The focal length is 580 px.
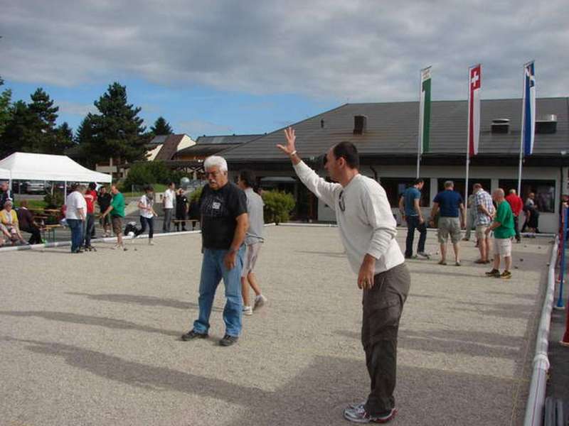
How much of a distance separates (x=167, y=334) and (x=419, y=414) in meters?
3.01

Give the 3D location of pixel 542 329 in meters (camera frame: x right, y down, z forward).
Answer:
(2.76, 1.24, 6.15)

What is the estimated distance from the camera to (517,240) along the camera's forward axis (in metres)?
19.3

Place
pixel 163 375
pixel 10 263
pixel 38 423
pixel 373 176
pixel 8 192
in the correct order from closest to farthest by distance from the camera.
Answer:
pixel 38 423, pixel 163 375, pixel 10 263, pixel 8 192, pixel 373 176

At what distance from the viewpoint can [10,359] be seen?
5207 mm

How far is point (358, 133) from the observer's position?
32719mm

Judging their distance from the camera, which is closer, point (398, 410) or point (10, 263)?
point (398, 410)

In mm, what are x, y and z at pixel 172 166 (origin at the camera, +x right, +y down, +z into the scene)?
(-10776, -4481, 55344)

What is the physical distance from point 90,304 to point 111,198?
1049 cm

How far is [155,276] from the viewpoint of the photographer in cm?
1015

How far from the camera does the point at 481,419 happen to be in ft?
13.2

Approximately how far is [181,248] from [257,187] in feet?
25.6

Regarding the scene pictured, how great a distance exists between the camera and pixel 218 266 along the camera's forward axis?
5746 mm

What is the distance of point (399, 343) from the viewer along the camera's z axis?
5.98m

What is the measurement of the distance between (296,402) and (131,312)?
11.6ft

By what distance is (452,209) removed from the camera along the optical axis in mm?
12336

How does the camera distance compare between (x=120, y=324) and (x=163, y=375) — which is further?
(x=120, y=324)

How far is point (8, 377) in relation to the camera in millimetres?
4723

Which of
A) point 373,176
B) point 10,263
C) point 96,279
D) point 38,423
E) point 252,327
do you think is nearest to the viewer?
point 38,423

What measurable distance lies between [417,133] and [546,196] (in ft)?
25.1

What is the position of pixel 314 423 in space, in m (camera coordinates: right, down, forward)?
(0.20, 1.44, 3.92)

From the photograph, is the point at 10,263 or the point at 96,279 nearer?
the point at 96,279

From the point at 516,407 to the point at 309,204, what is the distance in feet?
89.4
